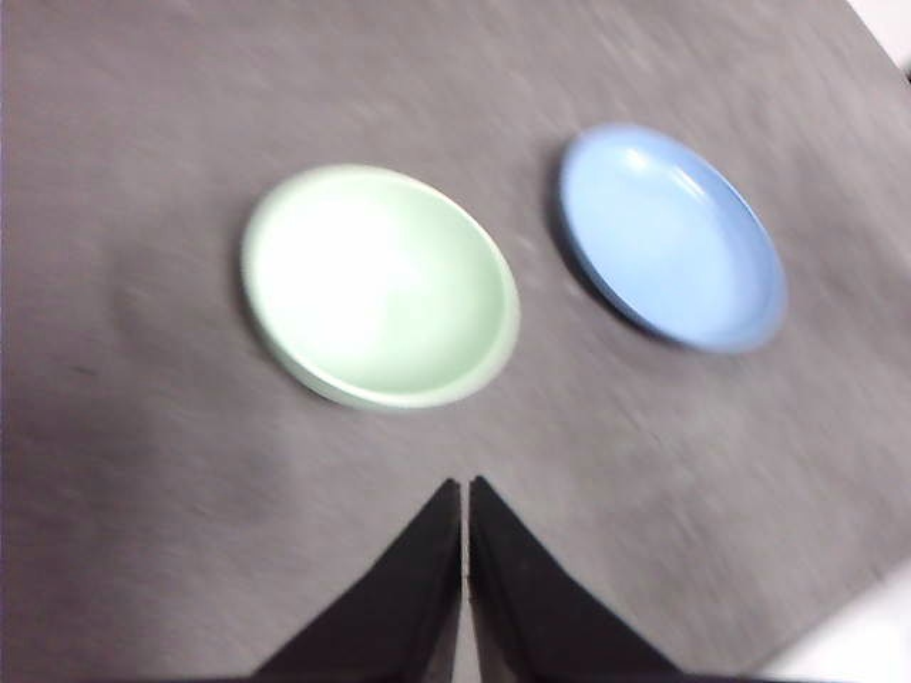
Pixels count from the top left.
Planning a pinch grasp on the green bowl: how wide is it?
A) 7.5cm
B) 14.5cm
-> B)
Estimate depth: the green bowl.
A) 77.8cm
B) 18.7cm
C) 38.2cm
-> C)
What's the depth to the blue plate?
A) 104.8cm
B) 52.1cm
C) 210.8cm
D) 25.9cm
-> B)
